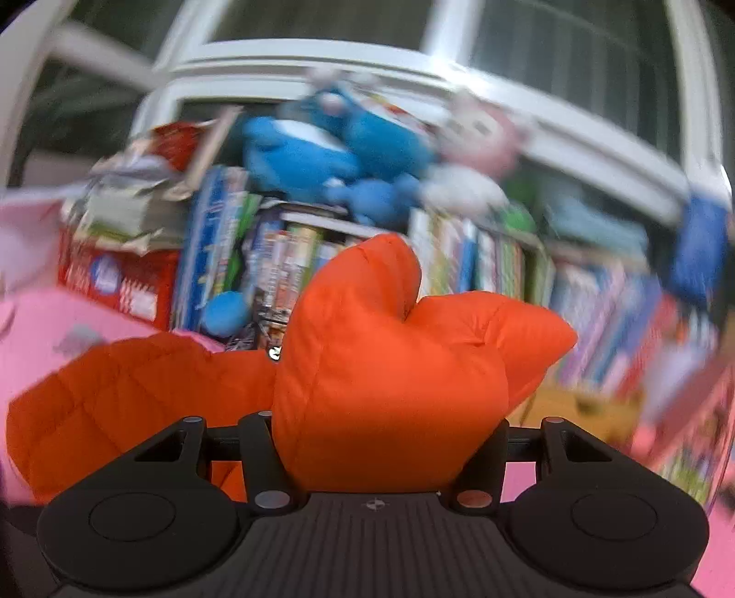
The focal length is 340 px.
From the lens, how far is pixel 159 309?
506mm

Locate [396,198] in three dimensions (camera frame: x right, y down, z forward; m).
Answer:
(0.032, -0.188, 0.508)

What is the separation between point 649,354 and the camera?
479 millimetres

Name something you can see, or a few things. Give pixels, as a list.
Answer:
- orange jacket [391, 368]
- pink cover [42, 331]

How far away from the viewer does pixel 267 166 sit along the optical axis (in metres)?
0.487

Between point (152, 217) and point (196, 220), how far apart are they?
0.254 feet

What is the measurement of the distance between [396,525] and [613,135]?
82.4cm

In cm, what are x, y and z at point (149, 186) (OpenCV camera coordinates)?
(-36.9, -21.7, 44.2)

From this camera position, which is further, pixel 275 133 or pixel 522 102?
pixel 522 102

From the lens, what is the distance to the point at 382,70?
1.851ft

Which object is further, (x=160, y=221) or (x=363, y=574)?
(x=160, y=221)

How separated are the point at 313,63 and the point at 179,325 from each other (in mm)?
595

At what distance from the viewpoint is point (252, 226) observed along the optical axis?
0.511 metres

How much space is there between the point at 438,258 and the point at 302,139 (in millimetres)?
289

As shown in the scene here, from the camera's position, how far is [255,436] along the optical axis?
0.080 meters

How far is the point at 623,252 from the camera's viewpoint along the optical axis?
0.494m

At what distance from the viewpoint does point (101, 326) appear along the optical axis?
43.9 cm

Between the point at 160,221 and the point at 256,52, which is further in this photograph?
the point at 256,52
